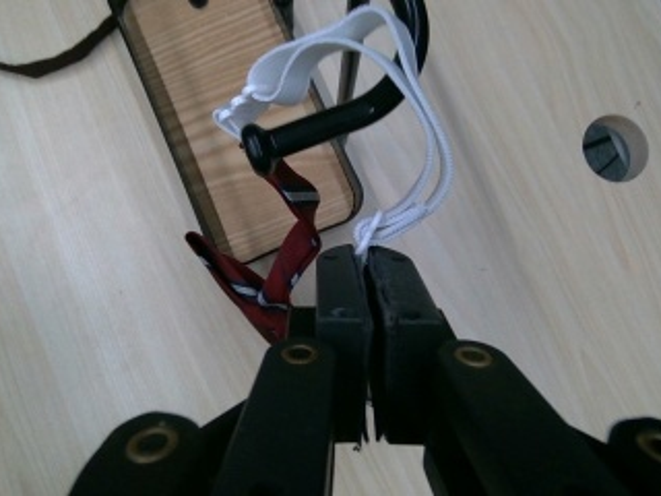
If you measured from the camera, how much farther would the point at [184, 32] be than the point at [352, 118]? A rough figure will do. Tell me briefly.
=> About 8in further away.
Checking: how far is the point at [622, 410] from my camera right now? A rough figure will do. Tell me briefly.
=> Roughly 12in.
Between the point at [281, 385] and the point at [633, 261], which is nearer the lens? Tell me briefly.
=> The point at [281, 385] is the nearer one.
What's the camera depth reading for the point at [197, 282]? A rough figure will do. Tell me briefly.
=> 11in from the camera.
